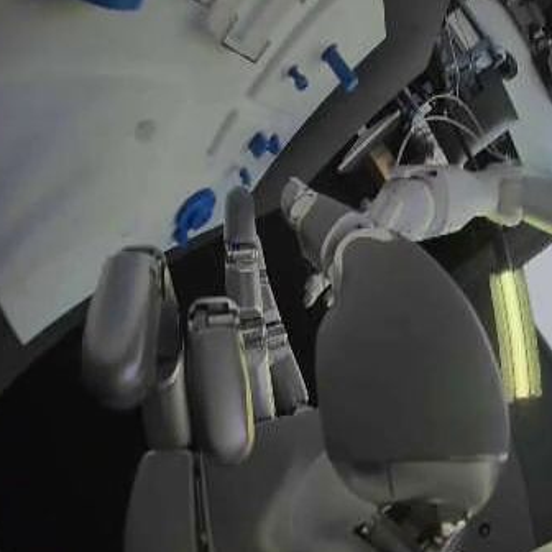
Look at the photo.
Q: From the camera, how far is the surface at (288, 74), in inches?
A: Looks like 7.4 inches.
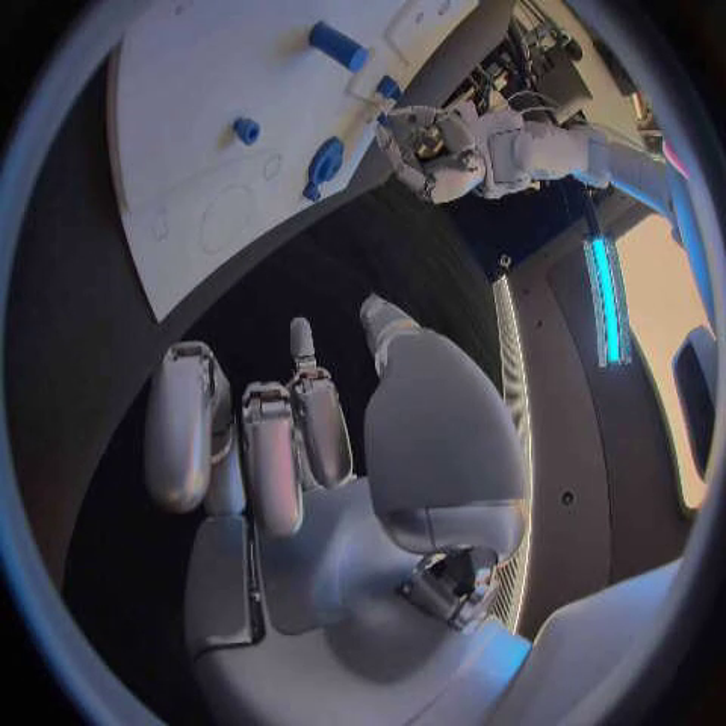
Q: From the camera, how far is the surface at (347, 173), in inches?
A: Looks like 13.0 inches.
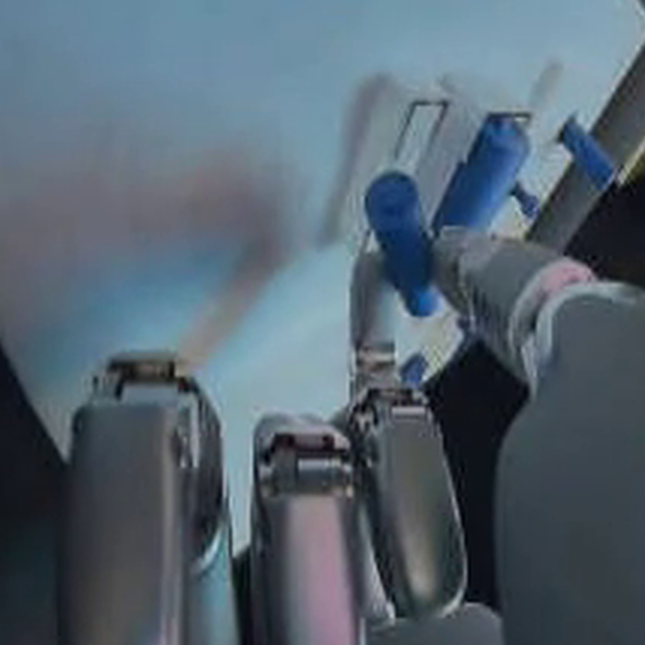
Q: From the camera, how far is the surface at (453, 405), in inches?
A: Looks like 23.8 inches.
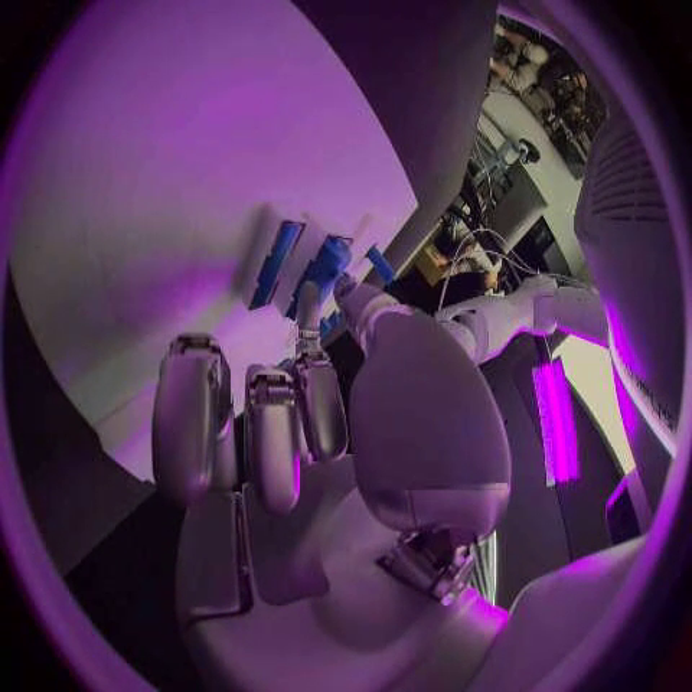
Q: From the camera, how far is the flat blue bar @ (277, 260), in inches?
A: Looks like 4.0 inches.
